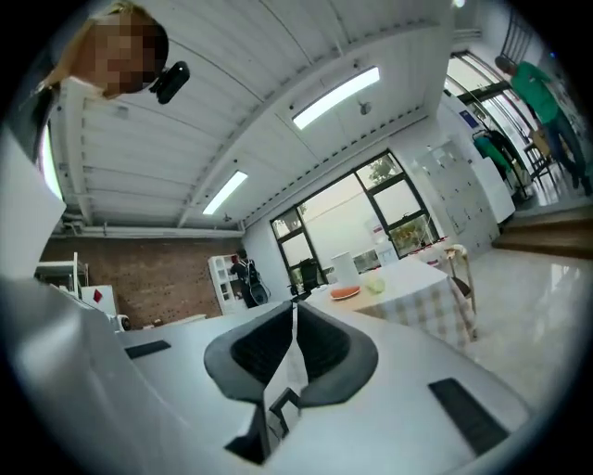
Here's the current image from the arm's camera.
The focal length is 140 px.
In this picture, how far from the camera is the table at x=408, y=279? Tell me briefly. It's 51cm away.
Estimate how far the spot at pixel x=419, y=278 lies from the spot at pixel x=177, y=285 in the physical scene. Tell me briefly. Roughly 361cm.
